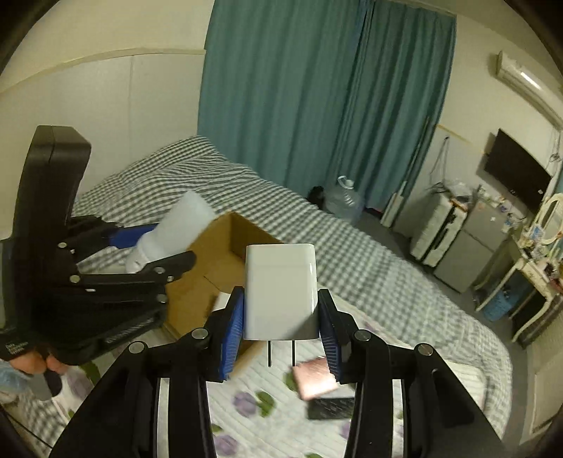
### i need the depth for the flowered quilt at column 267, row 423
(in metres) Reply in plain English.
That's 0.228m.

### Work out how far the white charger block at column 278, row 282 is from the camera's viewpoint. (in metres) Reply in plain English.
Around 0.111m.

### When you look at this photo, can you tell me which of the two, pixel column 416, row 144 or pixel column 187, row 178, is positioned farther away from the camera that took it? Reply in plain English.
Pixel column 416, row 144 lies farther out.

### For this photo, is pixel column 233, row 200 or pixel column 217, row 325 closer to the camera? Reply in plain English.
The nearer one is pixel column 217, row 325.

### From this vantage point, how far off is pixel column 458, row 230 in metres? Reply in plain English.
Close to 1.215m.

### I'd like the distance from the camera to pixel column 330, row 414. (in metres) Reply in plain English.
Pixel column 330, row 414 sits about 0.248m away.

